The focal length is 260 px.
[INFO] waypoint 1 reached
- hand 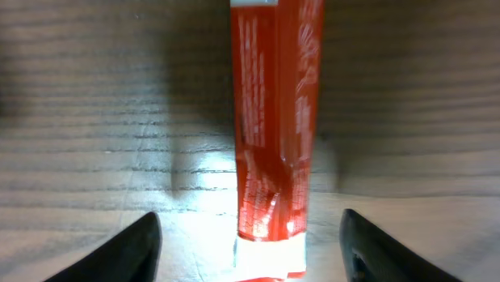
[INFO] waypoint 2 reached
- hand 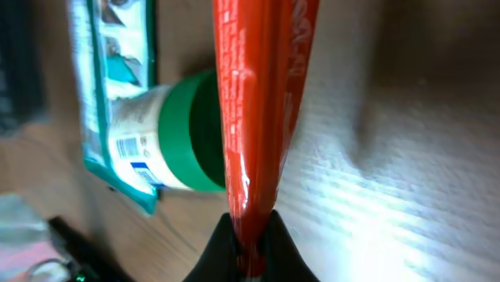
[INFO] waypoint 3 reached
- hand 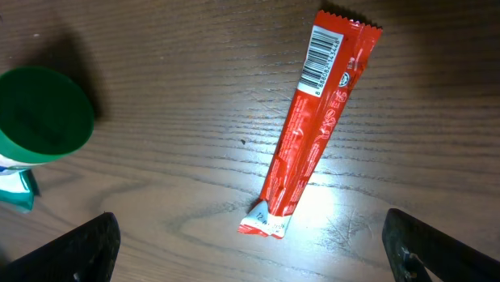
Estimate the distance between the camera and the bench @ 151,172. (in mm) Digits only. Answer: 219
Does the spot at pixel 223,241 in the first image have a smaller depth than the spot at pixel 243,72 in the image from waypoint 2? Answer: No
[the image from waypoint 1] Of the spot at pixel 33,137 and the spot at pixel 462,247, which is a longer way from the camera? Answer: spot at pixel 462,247
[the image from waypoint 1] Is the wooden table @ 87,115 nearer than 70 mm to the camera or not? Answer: No
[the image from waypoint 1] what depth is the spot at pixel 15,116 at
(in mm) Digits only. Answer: 96
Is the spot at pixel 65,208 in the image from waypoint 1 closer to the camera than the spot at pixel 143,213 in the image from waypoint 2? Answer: Yes
